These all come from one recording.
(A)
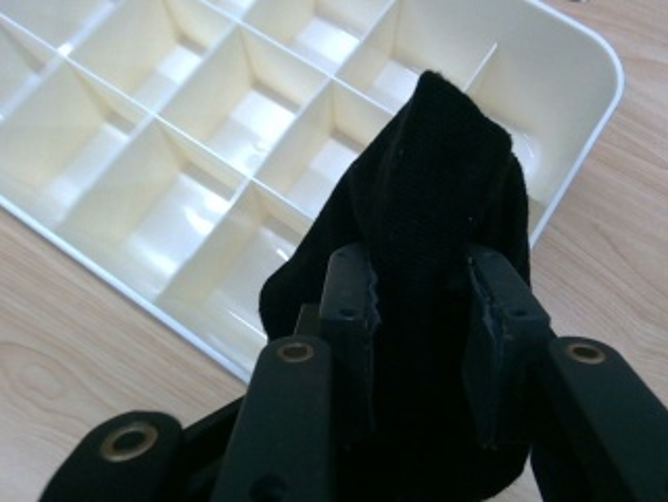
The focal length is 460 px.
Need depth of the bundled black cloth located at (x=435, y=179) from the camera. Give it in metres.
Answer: 0.090
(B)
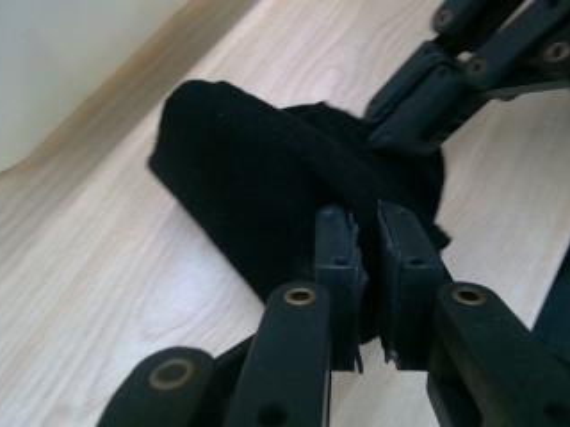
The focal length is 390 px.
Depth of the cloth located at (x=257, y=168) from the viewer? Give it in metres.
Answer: 0.098
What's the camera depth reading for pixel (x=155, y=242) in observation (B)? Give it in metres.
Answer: 0.160
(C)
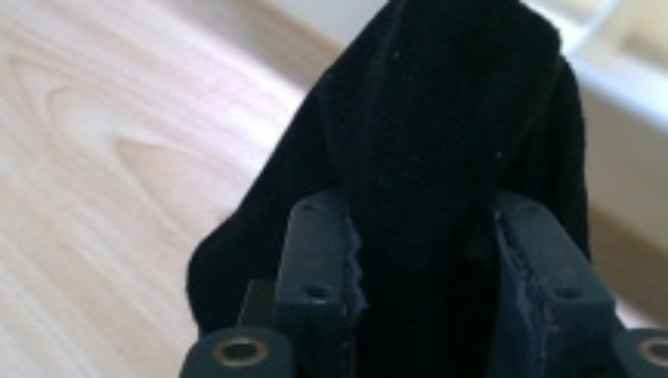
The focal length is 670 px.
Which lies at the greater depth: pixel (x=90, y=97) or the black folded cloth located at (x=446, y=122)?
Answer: pixel (x=90, y=97)
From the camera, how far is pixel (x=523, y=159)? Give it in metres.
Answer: 0.106
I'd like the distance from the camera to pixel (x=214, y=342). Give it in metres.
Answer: 0.070
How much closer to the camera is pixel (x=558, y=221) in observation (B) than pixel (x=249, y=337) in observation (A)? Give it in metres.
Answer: 0.072
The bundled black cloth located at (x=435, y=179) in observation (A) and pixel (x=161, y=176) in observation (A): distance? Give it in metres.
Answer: 0.196
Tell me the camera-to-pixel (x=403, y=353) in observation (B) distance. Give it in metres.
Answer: 0.076
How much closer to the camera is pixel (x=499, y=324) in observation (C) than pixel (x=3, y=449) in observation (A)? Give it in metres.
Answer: 0.147
